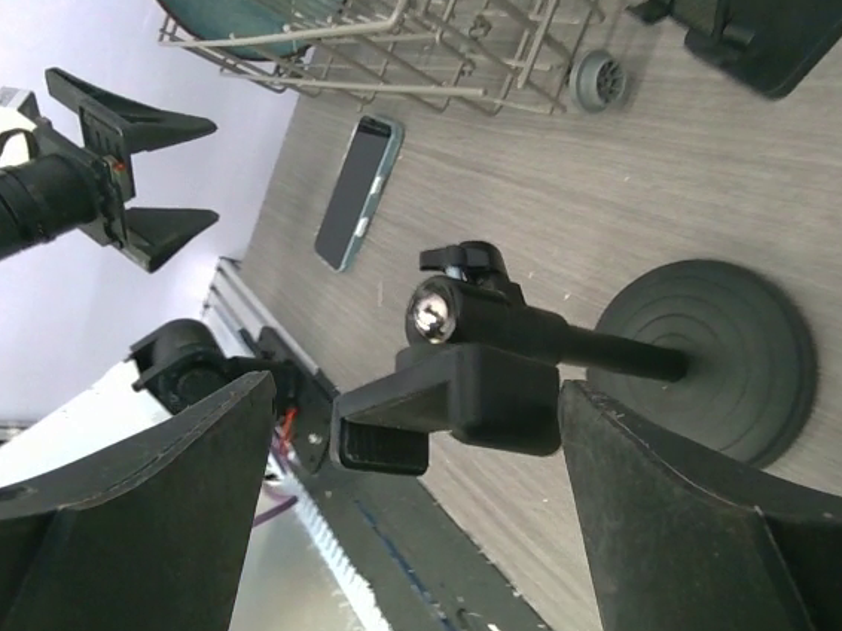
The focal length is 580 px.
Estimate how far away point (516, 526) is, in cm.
36.1
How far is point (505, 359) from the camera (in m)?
0.147
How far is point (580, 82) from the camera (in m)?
0.330
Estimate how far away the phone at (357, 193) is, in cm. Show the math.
Real size ≈ 14.8 cm
Opposite edges: (332, 267), (384, 118)
Apparent size = √((384 − 332)² + (267 − 118)²) = 158 px
Distance from the camera = focal length × real size ÷ apparent size = 580 × 14.8 ÷ 158 = 54.3 cm
